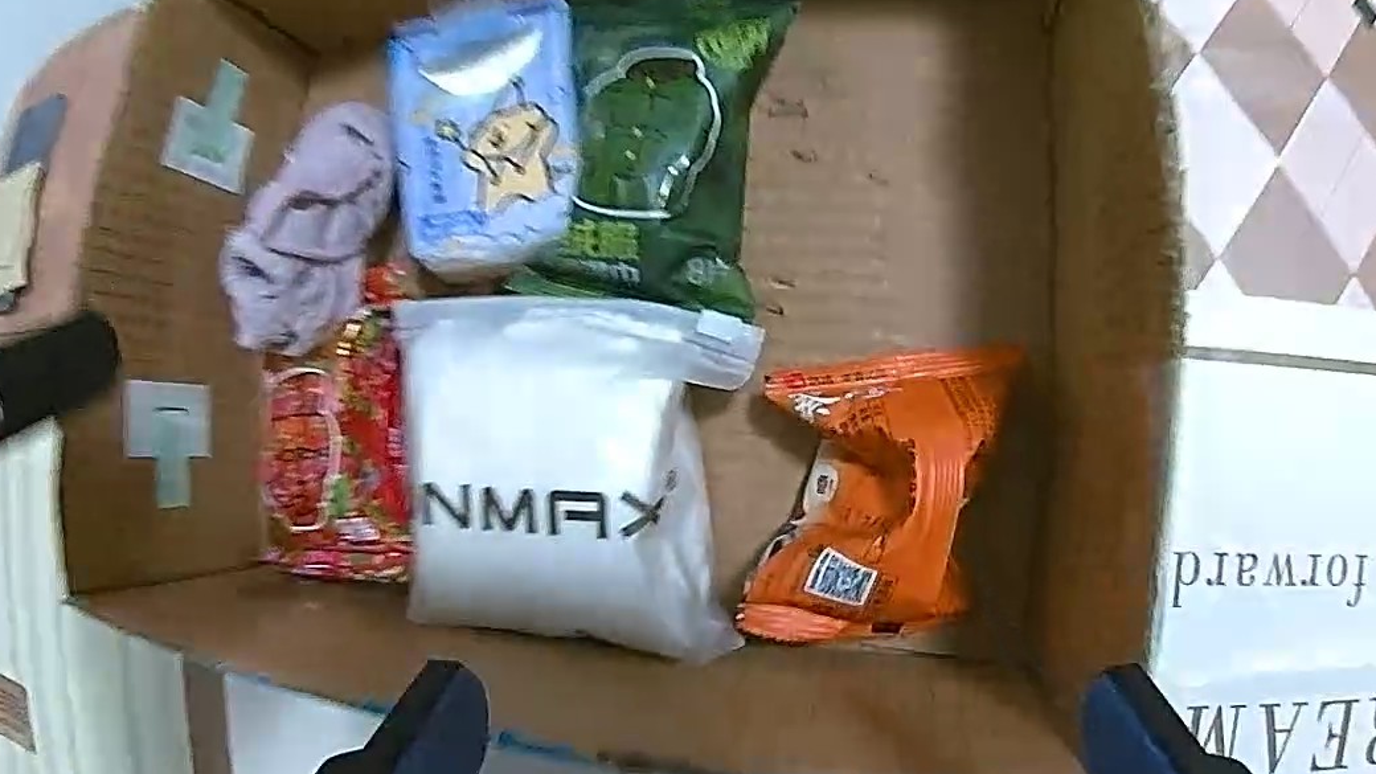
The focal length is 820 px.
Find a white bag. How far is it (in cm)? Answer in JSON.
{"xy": [557, 476], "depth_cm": 22.0}
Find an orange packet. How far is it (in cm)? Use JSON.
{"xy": [888, 490], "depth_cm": 22.7}
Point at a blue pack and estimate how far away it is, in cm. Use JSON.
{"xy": [491, 146], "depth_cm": 26.3}
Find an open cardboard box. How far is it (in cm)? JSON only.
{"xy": [1106, 185], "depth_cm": 19.0}
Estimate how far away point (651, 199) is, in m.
0.23
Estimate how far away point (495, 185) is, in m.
0.26
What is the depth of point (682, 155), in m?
0.23
